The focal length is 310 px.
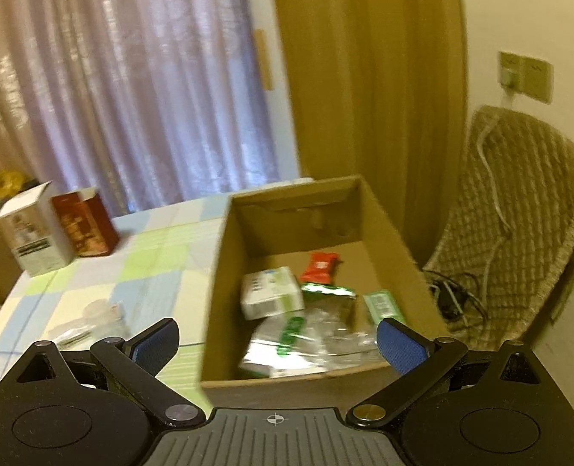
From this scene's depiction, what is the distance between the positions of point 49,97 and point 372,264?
1676 mm

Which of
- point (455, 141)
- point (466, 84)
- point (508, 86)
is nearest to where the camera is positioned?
point (508, 86)

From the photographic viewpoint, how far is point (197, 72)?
1.339 meters

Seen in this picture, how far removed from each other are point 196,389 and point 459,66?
92.9 centimetres

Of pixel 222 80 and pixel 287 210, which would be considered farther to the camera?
pixel 222 80

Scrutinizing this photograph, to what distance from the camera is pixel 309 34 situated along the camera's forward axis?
61.8 centimetres

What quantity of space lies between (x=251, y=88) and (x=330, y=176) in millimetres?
848

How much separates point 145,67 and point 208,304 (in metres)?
1.442

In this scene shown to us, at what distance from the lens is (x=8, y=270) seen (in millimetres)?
1007

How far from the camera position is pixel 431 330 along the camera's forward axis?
0.262 metres

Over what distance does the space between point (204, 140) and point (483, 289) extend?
4.509 ft

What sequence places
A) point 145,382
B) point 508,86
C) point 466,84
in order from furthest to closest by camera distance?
1. point 466,84
2. point 508,86
3. point 145,382

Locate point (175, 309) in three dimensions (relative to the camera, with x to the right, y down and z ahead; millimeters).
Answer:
(-179, 123, 485)

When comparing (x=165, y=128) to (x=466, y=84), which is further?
(x=165, y=128)

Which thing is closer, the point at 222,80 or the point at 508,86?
the point at 508,86

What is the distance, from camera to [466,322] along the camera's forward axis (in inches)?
28.18

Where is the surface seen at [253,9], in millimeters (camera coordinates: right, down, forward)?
(-124, -909, 1062)

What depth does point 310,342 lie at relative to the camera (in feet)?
1.099

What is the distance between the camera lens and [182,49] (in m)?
1.268

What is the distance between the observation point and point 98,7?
1.042m

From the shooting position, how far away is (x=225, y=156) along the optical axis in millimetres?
1593

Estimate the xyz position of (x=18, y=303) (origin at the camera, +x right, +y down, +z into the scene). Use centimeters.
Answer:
(-61.5, 15.7, 53.1)

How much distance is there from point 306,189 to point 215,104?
1.155m
